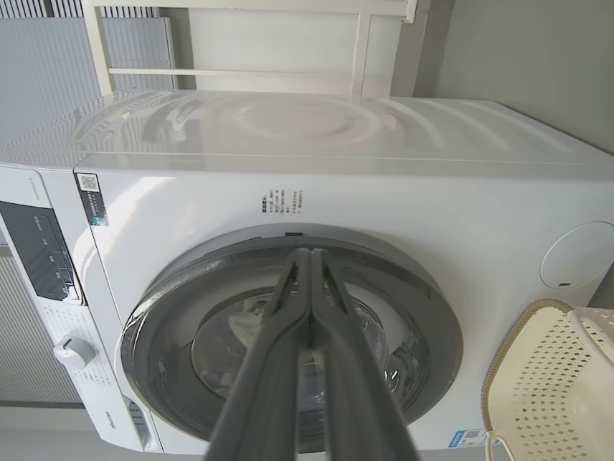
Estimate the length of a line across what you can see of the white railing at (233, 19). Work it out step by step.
Actual span ≈ 92.0 cm
Endpoints: (84, 19), (413, 19)
Span in pixels = 413 - 84 = 329 px
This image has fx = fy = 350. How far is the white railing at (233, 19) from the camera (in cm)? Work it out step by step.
Depth = focal length × actual span / span in pixels = 350 × 92.0 / 329 = 97.9 cm
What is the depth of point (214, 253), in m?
0.399
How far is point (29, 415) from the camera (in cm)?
179.3
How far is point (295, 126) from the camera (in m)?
0.515
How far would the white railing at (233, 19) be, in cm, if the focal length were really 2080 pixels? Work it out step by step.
Depth = focal length × actual span / span in pixels = 2080 × 92.0 / 329 = 581.6 cm
